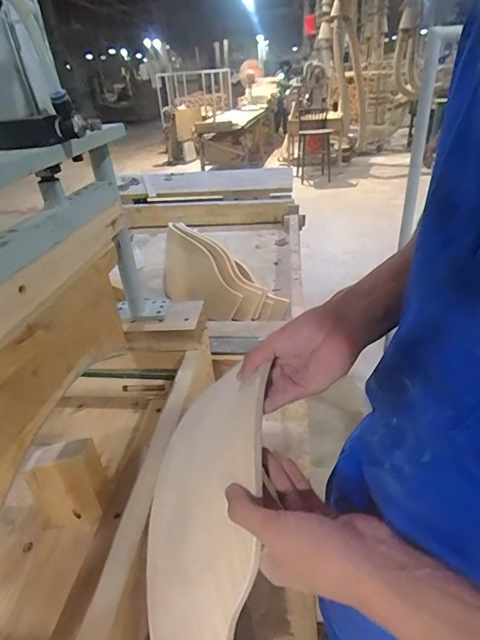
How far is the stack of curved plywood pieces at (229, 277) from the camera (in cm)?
100.9
